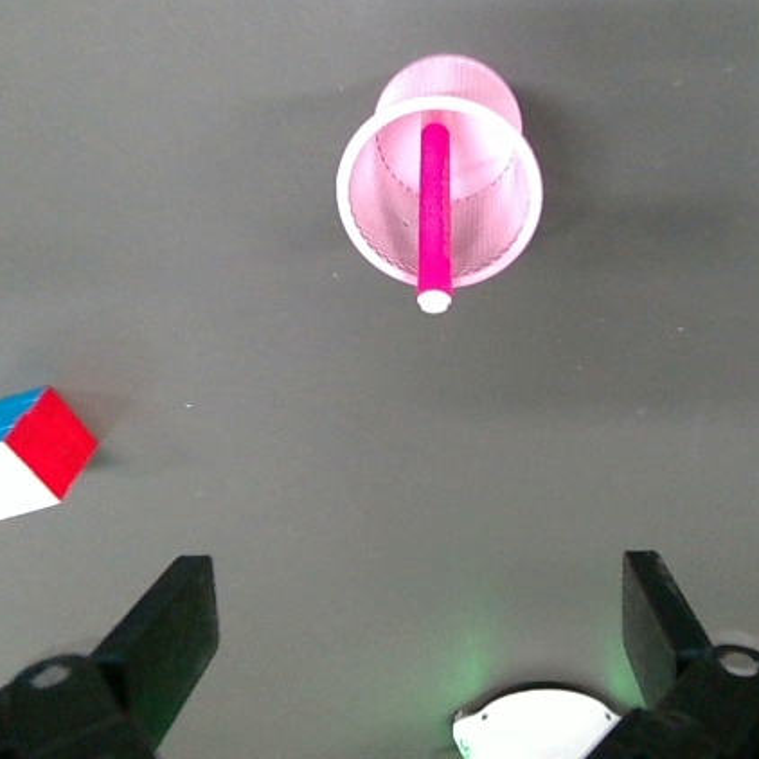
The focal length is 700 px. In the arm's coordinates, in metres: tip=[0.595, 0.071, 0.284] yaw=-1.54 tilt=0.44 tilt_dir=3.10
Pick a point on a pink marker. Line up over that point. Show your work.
Pink marker: pixel (434, 254)
Going straight down, the gripper lands at: (459, 231)
Gap right in the image ≈ -0.009 m
Gap up in the image ≈ 0.010 m (as if seen from straight overhead; perspective puts the point's pixel below the landing spot)
Image right, in the arm's axes = (cos(yaw), sin(yaw)) = (cos(-1.54), sin(-1.54)) = (0.031, -1.000)
Image up, in the arm's axes = (-sin(yaw), cos(yaw)) = (1.000, 0.031)
Move = gap right × image right + gap up × image up = -0.009 × (0.031, -1.000) + 0.010 × (1.000, 0.031) = (0.010, 0.009) m
Target = tip + move = (0.595, 0.071) + (0.010, 0.009) = (0.605, 0.080) m
Distance to move = √(0.010² + 0.009²) = 0.013 m
Lined up to begin with (within 0.02 m)? 0.013 < 0.02, so yes
